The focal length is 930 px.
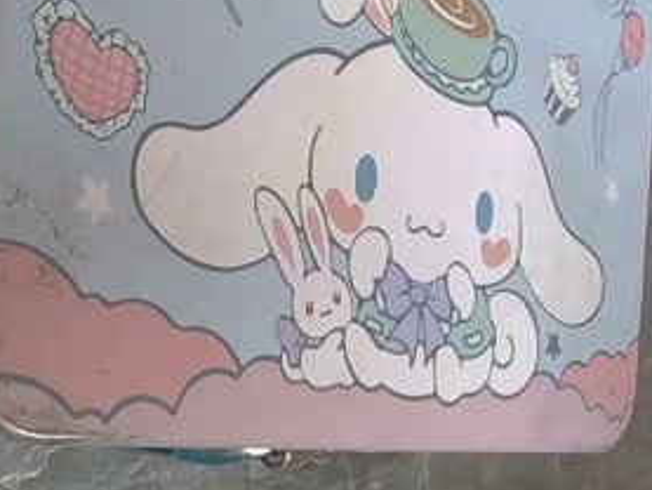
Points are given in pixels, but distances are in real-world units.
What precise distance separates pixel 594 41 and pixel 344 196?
0.295 feet

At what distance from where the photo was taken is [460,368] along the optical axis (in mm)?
181

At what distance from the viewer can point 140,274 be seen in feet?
0.415

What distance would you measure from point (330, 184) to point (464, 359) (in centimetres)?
4.8

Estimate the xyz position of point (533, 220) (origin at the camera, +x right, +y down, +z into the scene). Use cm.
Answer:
(4.1, -0.5, 20.0)

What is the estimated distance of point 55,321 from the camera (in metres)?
0.116

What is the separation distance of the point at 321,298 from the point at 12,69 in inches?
2.52

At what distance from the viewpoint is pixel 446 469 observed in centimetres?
30.4

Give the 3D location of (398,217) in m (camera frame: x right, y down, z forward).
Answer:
(0.012, -0.005, 0.169)

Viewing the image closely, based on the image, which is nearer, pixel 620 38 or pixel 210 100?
pixel 210 100

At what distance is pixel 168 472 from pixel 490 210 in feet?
0.324

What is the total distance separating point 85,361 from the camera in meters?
0.119

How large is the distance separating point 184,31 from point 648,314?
1.042ft

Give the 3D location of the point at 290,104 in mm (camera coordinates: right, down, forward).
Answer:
(-6, -22, 149)

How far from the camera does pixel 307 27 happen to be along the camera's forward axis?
15.2cm

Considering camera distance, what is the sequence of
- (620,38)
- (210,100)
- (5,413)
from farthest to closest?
(620,38) → (210,100) → (5,413)

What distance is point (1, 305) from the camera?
11.0 cm

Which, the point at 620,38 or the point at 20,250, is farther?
the point at 620,38

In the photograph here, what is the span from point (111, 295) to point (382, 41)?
0.233 feet

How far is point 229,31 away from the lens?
13.9cm

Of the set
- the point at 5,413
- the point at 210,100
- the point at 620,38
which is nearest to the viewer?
the point at 5,413

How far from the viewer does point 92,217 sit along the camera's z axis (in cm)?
12.1
